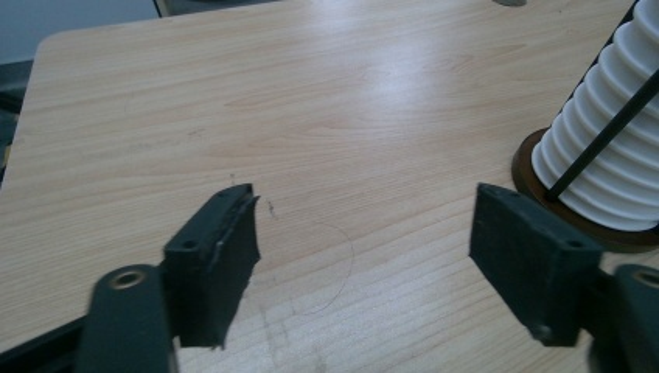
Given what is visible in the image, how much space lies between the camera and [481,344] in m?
0.18

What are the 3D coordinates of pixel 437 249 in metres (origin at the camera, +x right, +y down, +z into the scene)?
(0.067, 0.039, 0.210)

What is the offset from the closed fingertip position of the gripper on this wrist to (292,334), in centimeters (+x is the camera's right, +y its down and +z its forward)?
(-2.9, 7.1, 6.4)

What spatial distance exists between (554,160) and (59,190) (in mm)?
333

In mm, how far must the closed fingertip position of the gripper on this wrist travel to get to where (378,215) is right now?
114

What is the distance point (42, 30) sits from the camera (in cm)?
106.7

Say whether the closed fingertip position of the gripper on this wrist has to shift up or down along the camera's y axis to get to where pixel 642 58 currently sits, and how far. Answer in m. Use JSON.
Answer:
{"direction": "up", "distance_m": 0.069}

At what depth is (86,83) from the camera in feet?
1.01

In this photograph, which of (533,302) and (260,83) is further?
(260,83)

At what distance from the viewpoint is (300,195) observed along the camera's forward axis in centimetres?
23.4

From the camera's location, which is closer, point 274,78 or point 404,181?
point 404,181

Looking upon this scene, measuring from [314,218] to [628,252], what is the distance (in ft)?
0.65

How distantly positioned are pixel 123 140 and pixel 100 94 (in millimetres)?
72

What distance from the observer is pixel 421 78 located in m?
0.32

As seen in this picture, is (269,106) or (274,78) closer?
(269,106)

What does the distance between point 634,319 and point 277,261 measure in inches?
6.72

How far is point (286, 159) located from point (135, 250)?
0.12m

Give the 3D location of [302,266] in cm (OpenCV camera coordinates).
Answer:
(-1.6, 4.7, 20.1)

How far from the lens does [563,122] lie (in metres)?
0.21

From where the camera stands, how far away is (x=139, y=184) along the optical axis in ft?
0.78

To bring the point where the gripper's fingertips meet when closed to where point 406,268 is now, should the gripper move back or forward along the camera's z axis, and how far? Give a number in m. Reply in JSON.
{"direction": "forward", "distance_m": 0.088}

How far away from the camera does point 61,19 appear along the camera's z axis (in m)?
1.08

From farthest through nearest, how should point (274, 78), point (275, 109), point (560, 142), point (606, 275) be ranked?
point (274, 78)
point (275, 109)
point (560, 142)
point (606, 275)

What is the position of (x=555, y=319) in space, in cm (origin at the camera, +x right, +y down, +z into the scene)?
(4.8, 2.8, 7.0)

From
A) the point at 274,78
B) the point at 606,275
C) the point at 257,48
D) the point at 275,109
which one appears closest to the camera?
the point at 606,275

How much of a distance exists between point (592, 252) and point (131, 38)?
0.43 meters

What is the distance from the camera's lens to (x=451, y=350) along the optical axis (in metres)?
0.17
